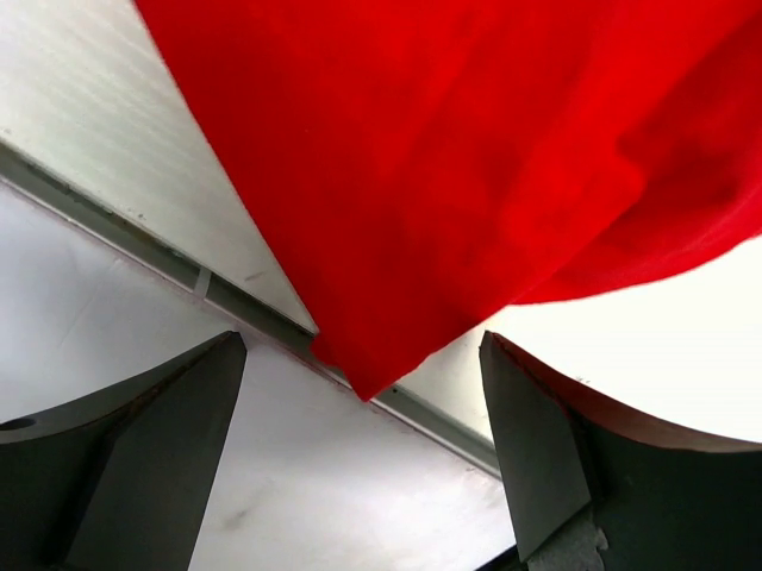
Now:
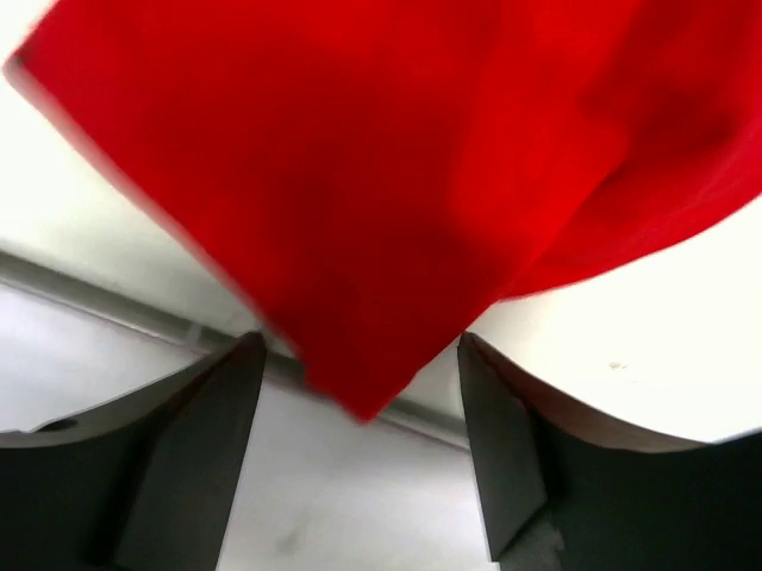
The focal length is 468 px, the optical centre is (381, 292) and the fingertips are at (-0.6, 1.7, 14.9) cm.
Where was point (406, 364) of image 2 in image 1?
[416, 350]
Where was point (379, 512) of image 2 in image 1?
[340, 494]
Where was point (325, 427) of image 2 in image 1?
[314, 402]
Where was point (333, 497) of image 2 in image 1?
[300, 477]
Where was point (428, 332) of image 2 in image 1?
[443, 323]
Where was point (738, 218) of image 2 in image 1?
[717, 265]
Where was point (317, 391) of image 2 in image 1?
[321, 363]
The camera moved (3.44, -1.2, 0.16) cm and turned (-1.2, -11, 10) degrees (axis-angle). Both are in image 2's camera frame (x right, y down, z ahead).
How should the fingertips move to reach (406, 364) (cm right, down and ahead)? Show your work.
Same point in image 1: (416, 350)
Lens distortion: small
With the camera's turn undone = (416, 350) rotated by (1.2, 11, -10) degrees = (517, 327)
Parallax in x = 517 - 406 = 111 px
Pixels from centre = 517 - 381 = 136 px
Depth = (focal length * move right - pixels from centre * move ahead) / parallax = (468 * 3.44 - 136 * 0.16) / 111 = (1609.92 - 21.76) / 111 = 1588.16 / 111 = 14.3 cm
Right of the camera = (x - centre x) * depth / focal length = (406 - 381) * 14.3 / 468 = 0.8 cm
Down from the camera = (y - centre y) * depth / focal length = (364 - 292) * 14.3 / 468 = 2.2 cm
From the fingertips = (right, down, depth) - fingertips = (0.8, 2.2, 14.3) - (-0.6, 1.7, 14.9) = (1.4, 0.5, -0.6) cm
If I closed now, would that point be between the fingertips? yes
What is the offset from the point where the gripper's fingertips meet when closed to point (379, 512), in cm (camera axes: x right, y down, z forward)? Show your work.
Same point in image 1: (340, 494)
Lens distortion: small
With the camera's turn undone = (340, 494) rotated by (1.2, 11, -10) degrees = (465, 480)
Parallax in x = 465 - 379 = 86 px
Pixels from centre = 465 - 381 = 84 px
Depth = (focal length * move right - pixels from centre * move ahead) / parallax = (468 * 3.44 - 84 * 0.16) / 86 = (1609.92 - 13.44) / 86 = 1596.48 / 86 = 18.6 cm
Right of the camera = (x - centre x) * depth / focal length = (379 - 381) * 18.6 / 468 = -0.1 cm
Down from the camera = (y - centre y) * depth / focal length = (512 - 292) * 18.6 / 468 = 8.7 cm
From the fingertips = (right, down, depth) - fingertips = (-0.1, 8.7, 18.6) - (-0.6, 1.7, 14.9) = (0.5, 7.0, 3.7) cm
If I closed now, would that point be between the fingertips? no
